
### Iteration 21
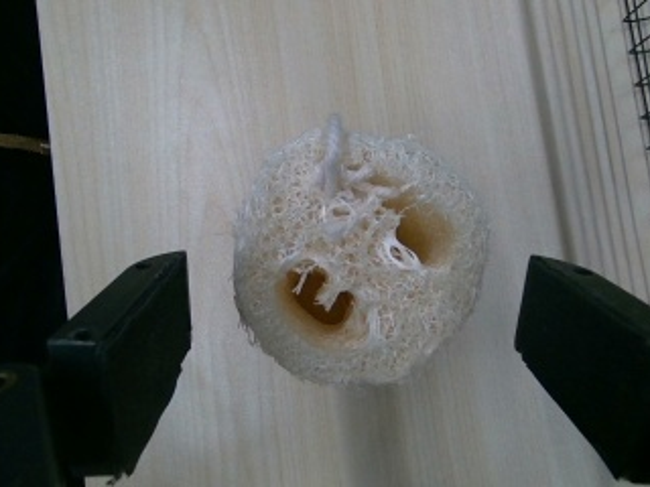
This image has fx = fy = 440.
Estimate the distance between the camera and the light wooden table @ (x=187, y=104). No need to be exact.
19 centimetres.
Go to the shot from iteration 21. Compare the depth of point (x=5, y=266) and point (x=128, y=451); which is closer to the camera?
Point (x=128, y=451).

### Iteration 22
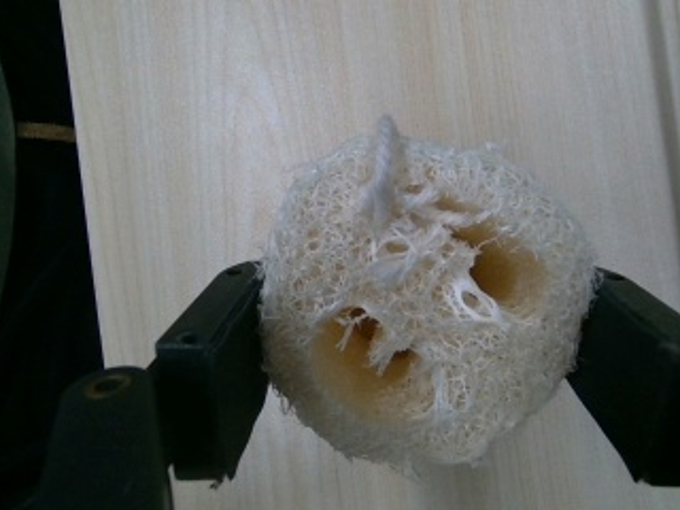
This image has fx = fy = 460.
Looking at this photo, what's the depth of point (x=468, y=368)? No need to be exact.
7 centimetres.

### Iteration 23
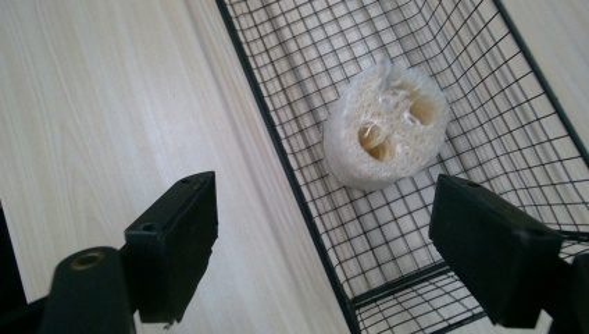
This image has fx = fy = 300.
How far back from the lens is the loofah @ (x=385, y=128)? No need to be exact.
16 centimetres.
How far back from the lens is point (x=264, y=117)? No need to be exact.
16 centimetres.
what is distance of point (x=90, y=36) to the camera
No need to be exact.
27 centimetres.
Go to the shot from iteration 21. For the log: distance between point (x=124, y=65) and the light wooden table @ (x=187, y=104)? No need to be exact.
3 centimetres.
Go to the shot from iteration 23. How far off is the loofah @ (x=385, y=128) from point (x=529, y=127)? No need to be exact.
15 centimetres.
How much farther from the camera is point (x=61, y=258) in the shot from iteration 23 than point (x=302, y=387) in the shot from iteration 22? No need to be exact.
17 centimetres.
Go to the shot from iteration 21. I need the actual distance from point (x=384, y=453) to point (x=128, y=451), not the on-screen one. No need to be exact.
13 centimetres.
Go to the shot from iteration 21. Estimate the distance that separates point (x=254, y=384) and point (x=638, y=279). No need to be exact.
16 centimetres.
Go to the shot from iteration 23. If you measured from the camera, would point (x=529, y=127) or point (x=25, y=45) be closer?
Point (x=529, y=127).
